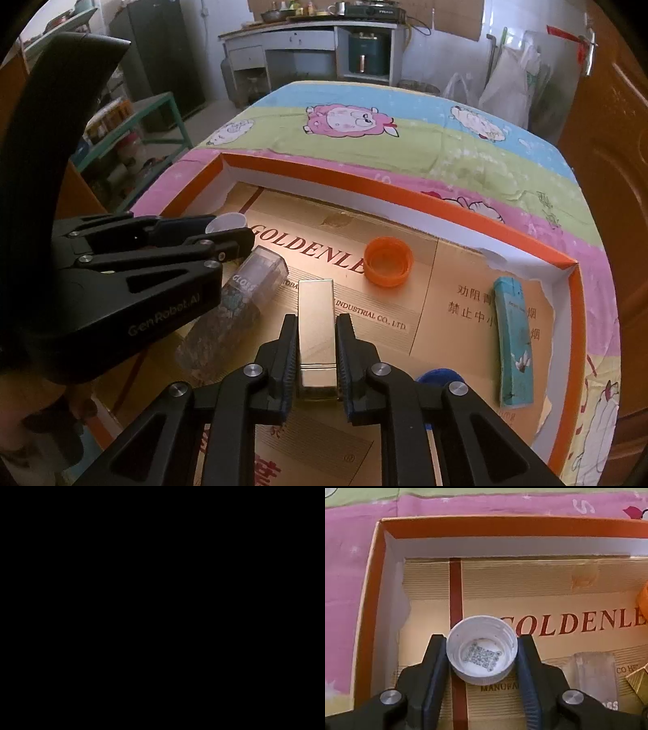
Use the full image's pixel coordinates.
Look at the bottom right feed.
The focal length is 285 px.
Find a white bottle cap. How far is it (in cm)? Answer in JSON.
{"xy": [483, 655], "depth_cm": 12.0}
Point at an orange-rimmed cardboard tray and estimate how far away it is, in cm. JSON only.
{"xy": [560, 528], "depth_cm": 14.4}
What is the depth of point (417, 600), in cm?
14.2
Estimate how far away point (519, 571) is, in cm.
15.5
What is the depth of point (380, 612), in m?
0.12
